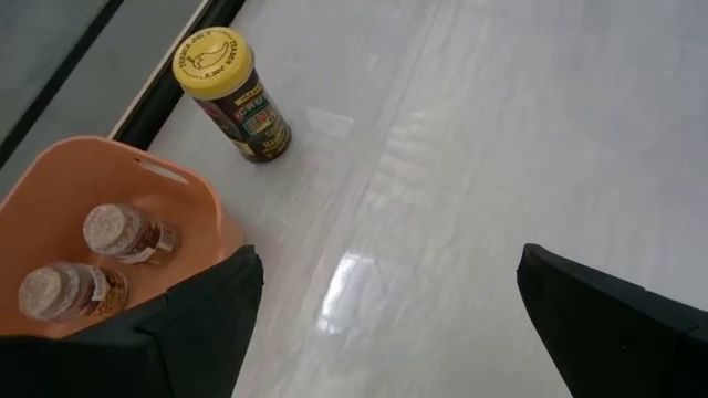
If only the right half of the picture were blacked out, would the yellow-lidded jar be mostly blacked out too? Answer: no
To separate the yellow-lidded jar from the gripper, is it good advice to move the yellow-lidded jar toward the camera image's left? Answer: yes
